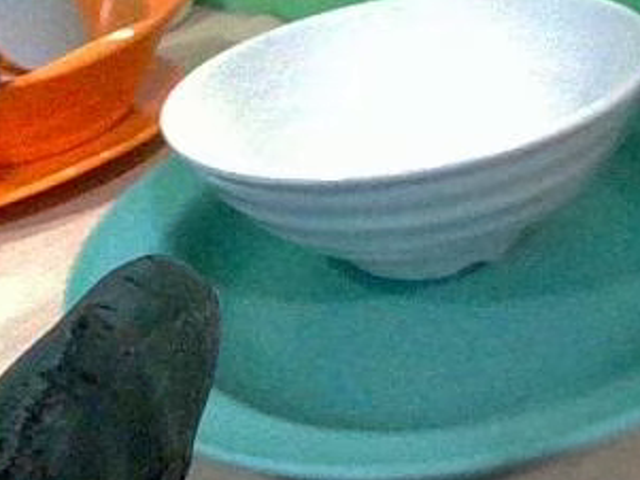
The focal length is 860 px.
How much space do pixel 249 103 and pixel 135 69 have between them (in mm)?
114

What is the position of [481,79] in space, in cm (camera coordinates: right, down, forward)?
(5.9, -5.9, 30.9)

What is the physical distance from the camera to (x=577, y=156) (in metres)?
0.218

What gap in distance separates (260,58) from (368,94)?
0.042 m

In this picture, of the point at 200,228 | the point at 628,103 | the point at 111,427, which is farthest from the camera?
the point at 200,228

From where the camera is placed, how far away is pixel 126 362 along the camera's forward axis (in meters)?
0.081

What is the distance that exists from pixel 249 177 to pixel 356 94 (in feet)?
0.373

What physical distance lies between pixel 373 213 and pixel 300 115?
0.110 metres

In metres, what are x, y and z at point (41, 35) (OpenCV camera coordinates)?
(-0.130, -0.097, 0.427)

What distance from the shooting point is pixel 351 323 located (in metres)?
0.252

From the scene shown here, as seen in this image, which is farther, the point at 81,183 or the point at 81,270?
the point at 81,183

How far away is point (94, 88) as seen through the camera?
15.33 inches

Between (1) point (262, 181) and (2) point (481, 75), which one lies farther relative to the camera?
(2) point (481, 75)

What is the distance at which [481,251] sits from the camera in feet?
0.808

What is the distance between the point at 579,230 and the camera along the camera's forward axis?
26.1cm

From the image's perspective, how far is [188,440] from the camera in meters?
0.089

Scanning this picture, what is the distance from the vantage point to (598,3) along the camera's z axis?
27.1 centimetres

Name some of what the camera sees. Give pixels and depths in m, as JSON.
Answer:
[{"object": "white bowl", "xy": [409, 117], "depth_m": 0.322}, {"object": "teal plate", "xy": [609, 300], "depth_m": 0.229}]
